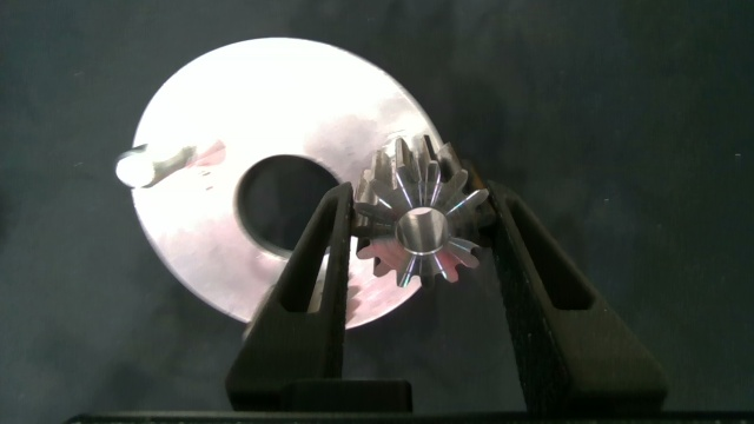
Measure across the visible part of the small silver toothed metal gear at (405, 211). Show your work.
True size: about 3.3 cm
Edge pixels: (356, 211), (475, 211)
Size in pixels = 475 - 356 = 119 px
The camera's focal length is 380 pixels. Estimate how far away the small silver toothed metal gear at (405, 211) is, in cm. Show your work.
Distance from the camera = focal length * true size / size in pixels = 380 * 3.3 / 119 = 10.5 cm
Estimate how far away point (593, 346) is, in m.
0.068
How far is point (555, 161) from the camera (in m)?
0.161
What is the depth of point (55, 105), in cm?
15.6
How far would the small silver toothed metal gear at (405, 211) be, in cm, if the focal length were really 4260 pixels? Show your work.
Distance from the camera = focal length * true size / size in pixels = 4260 * 3.3 / 119 = 118.1 cm
